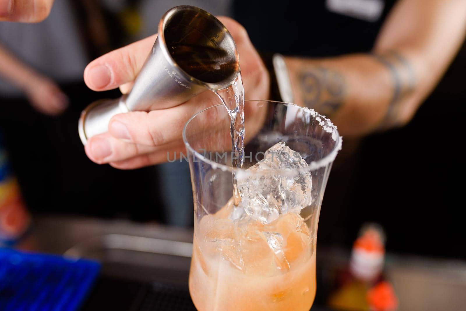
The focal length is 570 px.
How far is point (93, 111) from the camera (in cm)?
34.6
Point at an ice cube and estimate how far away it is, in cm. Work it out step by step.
Pixel: (276, 185)
Endpoints: (248, 214), (301, 157)
Apparent size = √((301 - 248)² + (214 - 157)²) = 78 px
Real size ≈ 4.1 cm
Distance = focal length · real size / apparent size = 570 · 4.1 / 78 = 30.0 cm
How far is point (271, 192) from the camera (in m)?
0.29
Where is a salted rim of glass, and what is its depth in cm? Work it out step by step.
Pixel: (311, 165)
Endpoints: (187, 147), (342, 141)
Apparent size = √((342 - 187)² + (147 - 141)²) = 155 px
Real size ≈ 7.7 cm
Distance = focal length · real size / apparent size = 570 · 7.7 / 155 = 28.3 cm
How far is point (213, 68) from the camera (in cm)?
30.3
